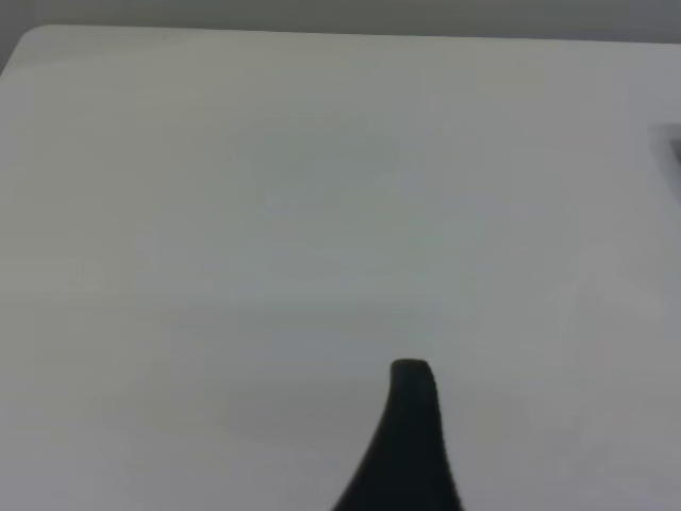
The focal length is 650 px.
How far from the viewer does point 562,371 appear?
18.91 inches

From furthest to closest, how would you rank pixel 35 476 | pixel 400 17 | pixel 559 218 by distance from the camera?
pixel 400 17 → pixel 559 218 → pixel 35 476

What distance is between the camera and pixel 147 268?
52.5 centimetres

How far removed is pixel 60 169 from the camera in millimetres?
586

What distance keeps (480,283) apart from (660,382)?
14.7 cm

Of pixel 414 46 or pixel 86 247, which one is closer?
pixel 86 247

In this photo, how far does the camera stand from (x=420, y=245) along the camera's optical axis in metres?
0.547

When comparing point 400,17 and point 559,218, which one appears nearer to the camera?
point 559,218

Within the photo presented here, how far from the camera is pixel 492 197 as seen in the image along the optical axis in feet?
1.906

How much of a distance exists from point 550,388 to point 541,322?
56mm

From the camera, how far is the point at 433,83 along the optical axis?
675 mm

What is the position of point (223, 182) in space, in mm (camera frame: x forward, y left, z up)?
(583, 111, 72)

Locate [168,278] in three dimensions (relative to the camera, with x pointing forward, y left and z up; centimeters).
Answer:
(52.0, 14.2, -1.2)

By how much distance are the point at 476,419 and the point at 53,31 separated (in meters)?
0.595

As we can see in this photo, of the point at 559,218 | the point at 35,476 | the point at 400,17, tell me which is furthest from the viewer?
the point at 400,17

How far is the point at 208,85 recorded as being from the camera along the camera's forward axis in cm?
66.2

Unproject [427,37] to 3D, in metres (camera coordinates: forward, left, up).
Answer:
(0.722, -0.088, 0.249)

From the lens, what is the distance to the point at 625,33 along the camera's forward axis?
78.1 cm

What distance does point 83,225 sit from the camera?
54.9cm

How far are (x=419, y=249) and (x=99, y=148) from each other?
0.309 m

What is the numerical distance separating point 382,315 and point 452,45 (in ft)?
1.183

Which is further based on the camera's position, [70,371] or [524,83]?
[524,83]

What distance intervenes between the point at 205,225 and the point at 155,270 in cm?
5.9
